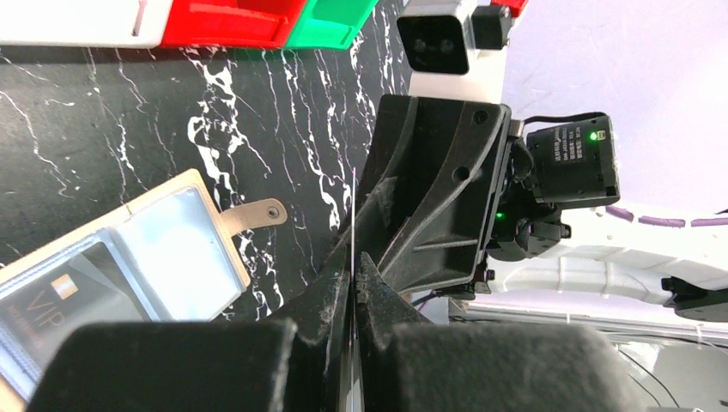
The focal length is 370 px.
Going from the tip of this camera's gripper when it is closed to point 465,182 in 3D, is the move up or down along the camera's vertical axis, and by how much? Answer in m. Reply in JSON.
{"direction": "up", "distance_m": 0.031}

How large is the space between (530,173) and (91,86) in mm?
284

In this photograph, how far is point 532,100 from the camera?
2.181ft

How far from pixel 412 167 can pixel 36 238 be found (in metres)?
0.204

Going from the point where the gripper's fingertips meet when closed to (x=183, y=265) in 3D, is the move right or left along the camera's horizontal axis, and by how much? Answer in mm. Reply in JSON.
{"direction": "left", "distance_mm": 114}

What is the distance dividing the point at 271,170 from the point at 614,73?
1.934ft

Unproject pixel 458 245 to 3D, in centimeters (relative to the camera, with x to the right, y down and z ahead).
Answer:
(5.6, 2.0, 20.5)

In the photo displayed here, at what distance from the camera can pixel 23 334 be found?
0.566 ft

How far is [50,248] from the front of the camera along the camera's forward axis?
0.189m

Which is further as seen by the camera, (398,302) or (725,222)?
(725,222)

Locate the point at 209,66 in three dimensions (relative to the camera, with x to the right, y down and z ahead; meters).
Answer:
(-0.115, -0.111, 0.286)

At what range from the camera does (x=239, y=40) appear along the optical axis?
272 mm

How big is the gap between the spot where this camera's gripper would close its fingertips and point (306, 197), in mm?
250

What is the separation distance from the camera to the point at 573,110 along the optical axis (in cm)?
64.1

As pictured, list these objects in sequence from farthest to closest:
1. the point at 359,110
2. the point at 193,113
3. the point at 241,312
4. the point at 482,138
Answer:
the point at 359,110 → the point at 241,312 → the point at 193,113 → the point at 482,138

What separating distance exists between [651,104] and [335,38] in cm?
53.8

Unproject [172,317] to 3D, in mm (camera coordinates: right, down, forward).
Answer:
(-121, 70, 241)

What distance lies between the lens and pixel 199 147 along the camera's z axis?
27.6cm

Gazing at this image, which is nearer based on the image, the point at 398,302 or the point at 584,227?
the point at 398,302

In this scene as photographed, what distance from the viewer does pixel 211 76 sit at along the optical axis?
288mm

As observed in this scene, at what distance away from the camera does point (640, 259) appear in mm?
350

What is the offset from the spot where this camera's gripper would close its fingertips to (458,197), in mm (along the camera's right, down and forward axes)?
(58, -24, 56)

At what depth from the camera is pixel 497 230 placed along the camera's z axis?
318 mm

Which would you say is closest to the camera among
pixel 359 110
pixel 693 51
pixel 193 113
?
pixel 193 113

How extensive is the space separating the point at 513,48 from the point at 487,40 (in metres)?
0.525

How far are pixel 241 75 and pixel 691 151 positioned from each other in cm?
69.0
